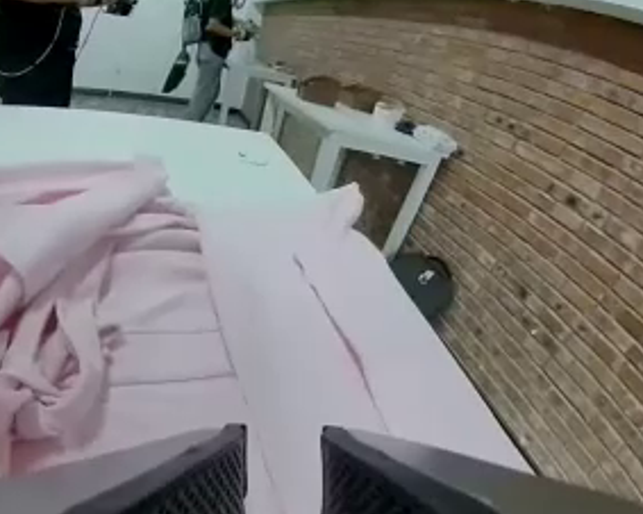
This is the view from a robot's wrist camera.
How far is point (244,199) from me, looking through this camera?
It's 0.431 m away.
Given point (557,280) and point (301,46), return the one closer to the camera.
Point (557,280) is in front.
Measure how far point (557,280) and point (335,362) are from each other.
~1.090 m
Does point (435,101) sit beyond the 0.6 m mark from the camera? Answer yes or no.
Yes
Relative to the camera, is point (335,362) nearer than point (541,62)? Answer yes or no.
Yes
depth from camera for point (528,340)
Close to 1.096 m.
